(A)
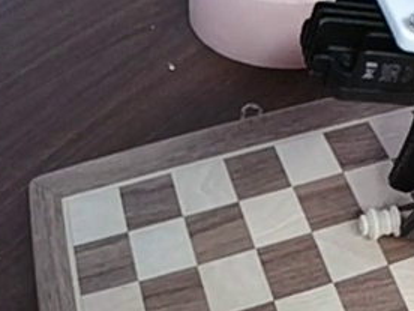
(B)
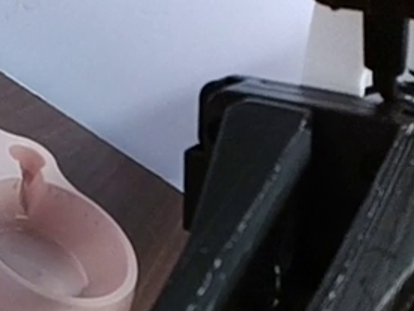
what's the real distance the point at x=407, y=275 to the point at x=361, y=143 Close to 4.1 cm.
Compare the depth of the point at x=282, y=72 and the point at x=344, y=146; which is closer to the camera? Going with the point at x=344, y=146.
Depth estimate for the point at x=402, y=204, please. It's 8.5 cm away.
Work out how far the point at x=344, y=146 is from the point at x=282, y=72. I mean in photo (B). My estimate is 56.5 cm.
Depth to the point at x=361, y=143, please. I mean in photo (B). Maybe 11.0 cm.
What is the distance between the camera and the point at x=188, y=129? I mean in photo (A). It's about 33.5 cm away.
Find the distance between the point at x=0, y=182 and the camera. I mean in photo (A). Around 32.4 cm.
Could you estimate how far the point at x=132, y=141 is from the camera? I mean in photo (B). It's 71.2 cm away.
